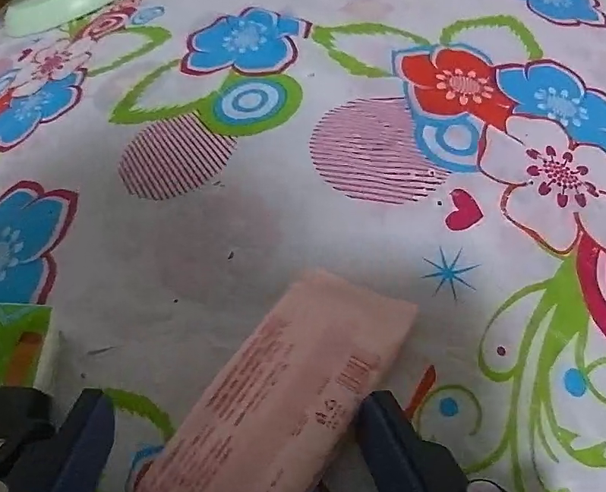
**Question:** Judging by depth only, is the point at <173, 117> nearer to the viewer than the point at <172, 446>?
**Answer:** No

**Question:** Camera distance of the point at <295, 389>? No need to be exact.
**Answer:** 0.12 metres or so.

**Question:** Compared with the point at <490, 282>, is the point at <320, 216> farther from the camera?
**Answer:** Yes

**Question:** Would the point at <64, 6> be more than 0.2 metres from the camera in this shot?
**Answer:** Yes

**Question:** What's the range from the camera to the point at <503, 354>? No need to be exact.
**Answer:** Approximately 0.13 metres.

